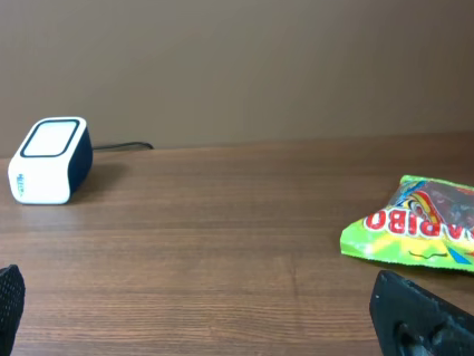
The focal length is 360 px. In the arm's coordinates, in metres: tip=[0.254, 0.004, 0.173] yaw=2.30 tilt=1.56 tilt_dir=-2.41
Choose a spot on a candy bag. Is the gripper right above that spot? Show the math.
Candy bag: pixel (450, 225)
Going straight down, the gripper lands: below the image
Offset right in the image ≈ 0.216 m
Offset up in the image ≈ 0.198 m
Image right, in the arm's axes = (cos(yaw), sin(yaw)) = (cos(2.30), sin(2.30)) = (-0.666, 0.746)
Image up, in the arm's axes = (-sin(yaw), cos(yaw)) = (-0.746, -0.666)
Move = offset right × image right + offset up × image up = 0.216 × (-0.666, 0.746) + 0.198 × (-0.746, -0.666) = (-0.292, 0.029) m
Target = tip + move = (0.254, 0.004) + (-0.292, 0.029) = (-0.038, 0.033) m
Length of the move = √((-0.292)² + 0.029²) = 0.293 m
Lined up (within 0.02 m)? 0.293 ≥ 0.02, so no
